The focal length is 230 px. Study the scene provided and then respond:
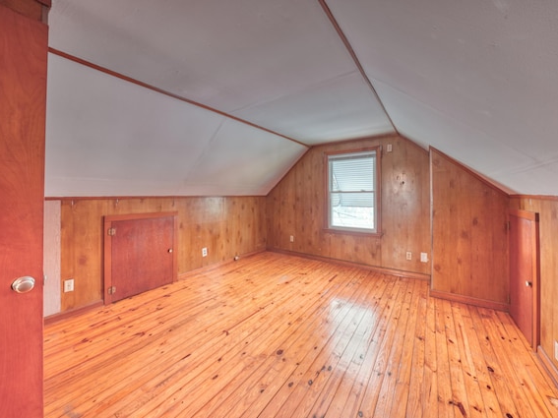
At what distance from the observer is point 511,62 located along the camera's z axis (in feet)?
2.18

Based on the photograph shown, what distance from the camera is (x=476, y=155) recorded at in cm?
176

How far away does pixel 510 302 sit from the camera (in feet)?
7.54

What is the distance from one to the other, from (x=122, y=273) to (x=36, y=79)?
2.54m

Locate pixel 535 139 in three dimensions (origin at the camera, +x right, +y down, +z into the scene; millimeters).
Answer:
(1091, -296, 934)

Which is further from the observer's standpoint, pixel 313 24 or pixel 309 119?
pixel 309 119

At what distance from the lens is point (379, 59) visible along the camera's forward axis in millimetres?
1334

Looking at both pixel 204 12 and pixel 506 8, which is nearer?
pixel 506 8

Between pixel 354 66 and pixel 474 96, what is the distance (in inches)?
33.1

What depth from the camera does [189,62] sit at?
5.02 feet

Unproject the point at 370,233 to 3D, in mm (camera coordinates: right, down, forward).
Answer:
(1523, 408, 3765)

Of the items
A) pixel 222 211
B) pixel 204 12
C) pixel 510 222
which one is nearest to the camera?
pixel 204 12

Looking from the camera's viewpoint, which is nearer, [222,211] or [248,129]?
[248,129]

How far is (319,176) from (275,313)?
2.63 metres

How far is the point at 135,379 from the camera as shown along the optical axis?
1.63m

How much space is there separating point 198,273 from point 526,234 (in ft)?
13.0

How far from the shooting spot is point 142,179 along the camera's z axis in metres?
2.76

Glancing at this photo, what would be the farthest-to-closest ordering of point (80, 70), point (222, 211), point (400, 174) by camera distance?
point (222, 211) > point (400, 174) > point (80, 70)

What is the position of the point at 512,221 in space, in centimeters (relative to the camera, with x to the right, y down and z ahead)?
(237, 13, 224)

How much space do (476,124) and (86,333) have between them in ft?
11.1

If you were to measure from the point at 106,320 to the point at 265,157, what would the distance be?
9.17 feet

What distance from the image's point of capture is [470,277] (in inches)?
99.5

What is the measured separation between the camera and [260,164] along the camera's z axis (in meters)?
3.85
